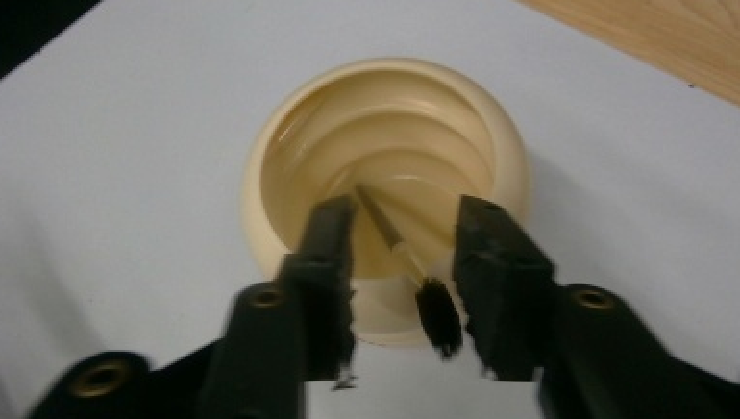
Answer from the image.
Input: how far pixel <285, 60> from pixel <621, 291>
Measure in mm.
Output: 248mm.
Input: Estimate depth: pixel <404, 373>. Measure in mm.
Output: 204mm.
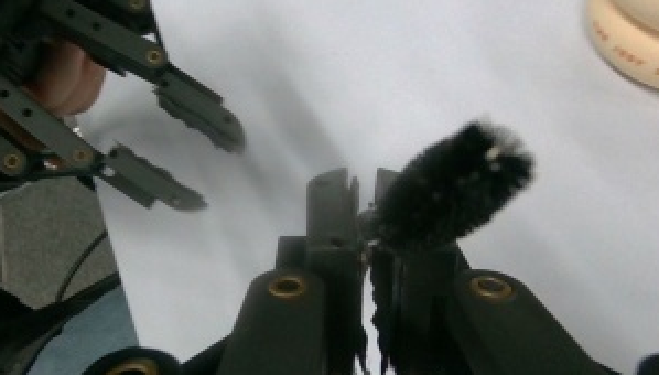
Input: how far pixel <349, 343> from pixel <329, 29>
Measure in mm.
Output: 265mm.
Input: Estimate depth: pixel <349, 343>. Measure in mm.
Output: 80mm.
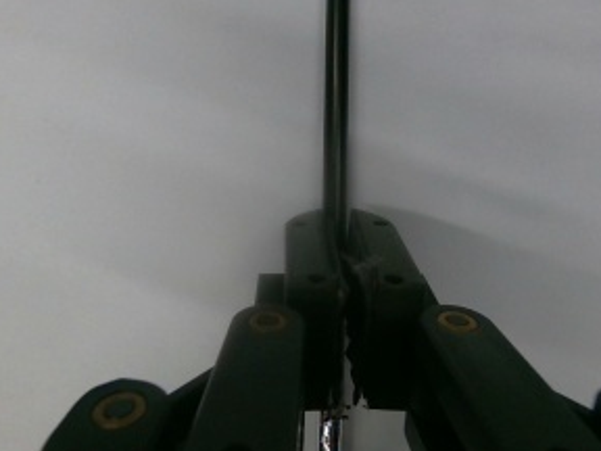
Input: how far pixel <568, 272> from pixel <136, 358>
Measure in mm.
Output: 108mm.
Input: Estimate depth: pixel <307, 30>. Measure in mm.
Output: 117mm.
